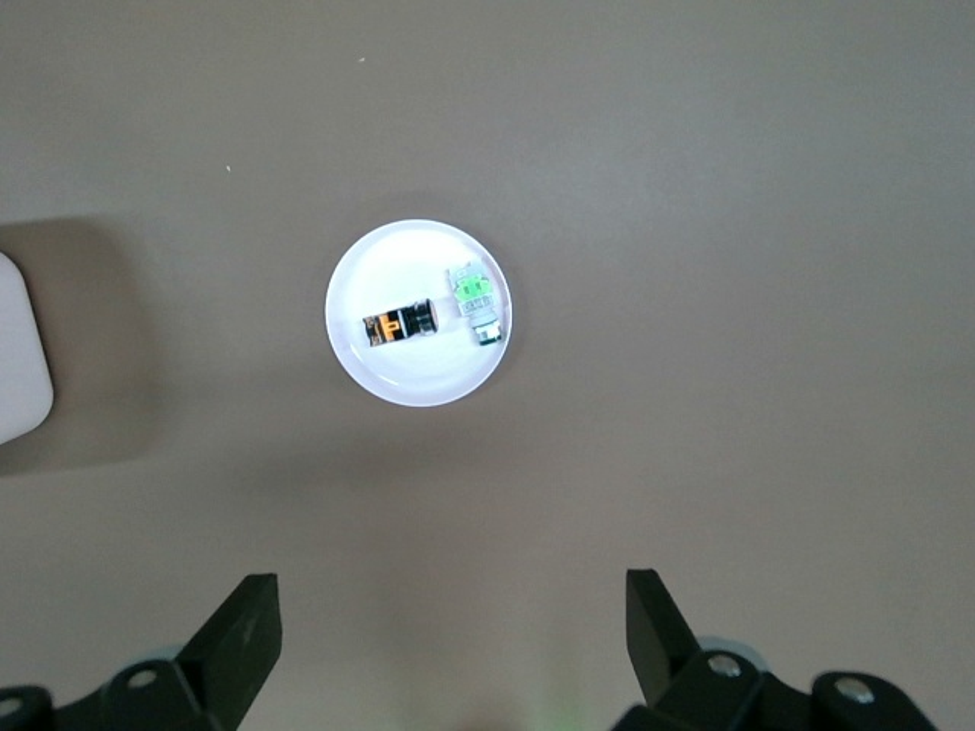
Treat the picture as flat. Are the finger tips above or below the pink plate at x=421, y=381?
below
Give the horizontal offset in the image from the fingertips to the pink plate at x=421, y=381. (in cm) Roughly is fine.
left by 6 centimetres
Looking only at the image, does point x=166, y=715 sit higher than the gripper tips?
no
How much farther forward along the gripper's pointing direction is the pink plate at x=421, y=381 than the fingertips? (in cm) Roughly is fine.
45 centimetres
